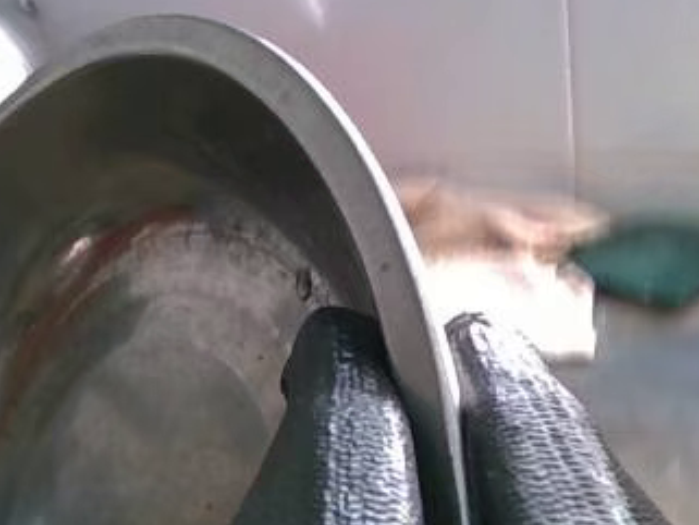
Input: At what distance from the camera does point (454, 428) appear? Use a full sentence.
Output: In this image, the depth of point (454, 428) is roughly 7.5cm.
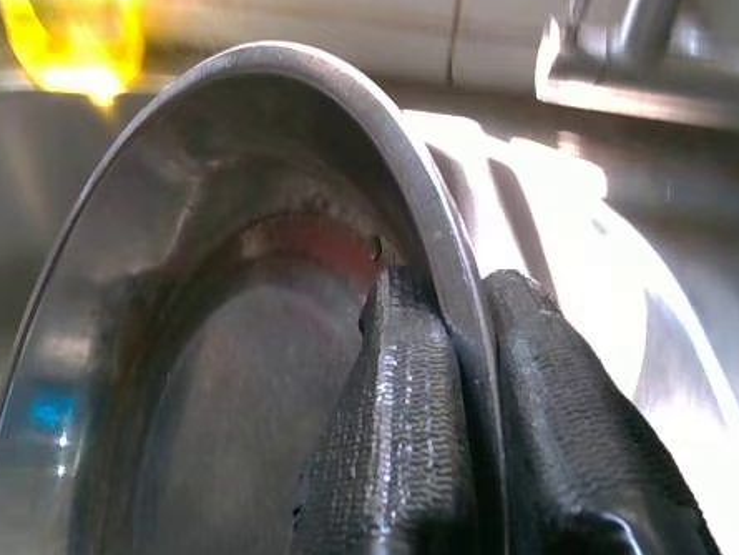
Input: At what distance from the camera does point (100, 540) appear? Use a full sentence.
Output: In this image, the depth of point (100, 540) is roughly 20.8cm.
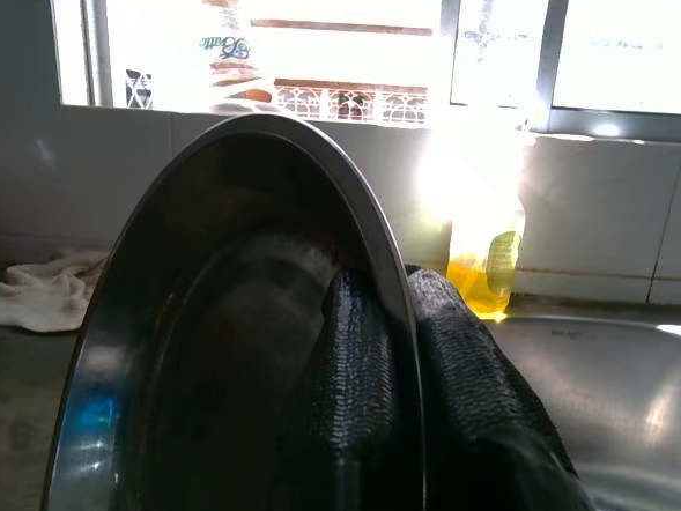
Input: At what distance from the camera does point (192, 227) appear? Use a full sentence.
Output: In this image, the depth of point (192, 227) is roughly 18.6cm.
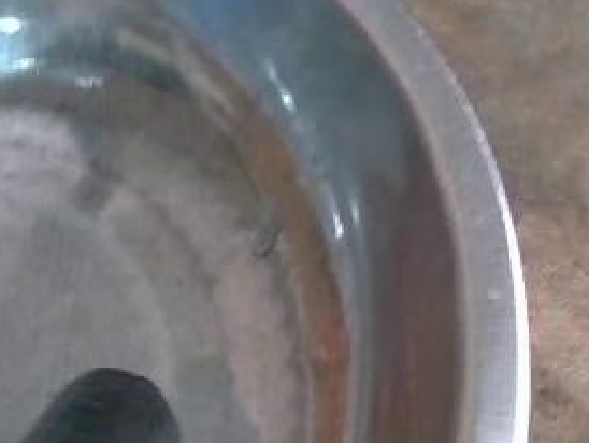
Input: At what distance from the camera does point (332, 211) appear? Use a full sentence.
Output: In this image, the depth of point (332, 211) is roughly 12.5cm.
